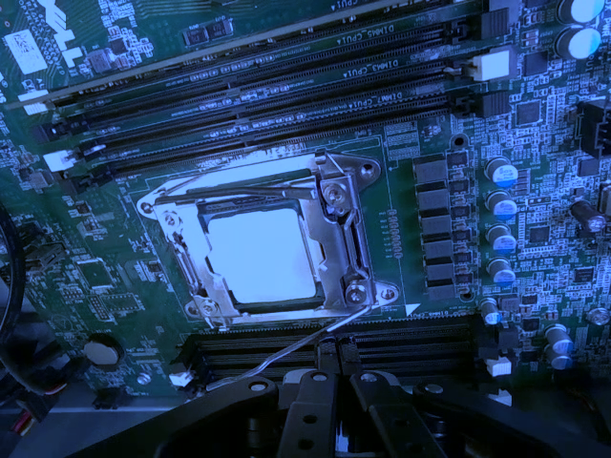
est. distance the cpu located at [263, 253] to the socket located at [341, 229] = 34 millimetres
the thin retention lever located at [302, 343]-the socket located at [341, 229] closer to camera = the socket
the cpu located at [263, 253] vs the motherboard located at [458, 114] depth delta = 42 millimetres
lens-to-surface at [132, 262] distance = 177 millimetres
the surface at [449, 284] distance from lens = 148 millimetres
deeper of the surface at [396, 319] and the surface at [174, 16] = the surface at [396, 319]
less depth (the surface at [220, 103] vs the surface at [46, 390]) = the surface at [220, 103]
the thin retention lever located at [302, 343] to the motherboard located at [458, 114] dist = 118 millimetres
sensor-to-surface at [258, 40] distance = 119 millimetres
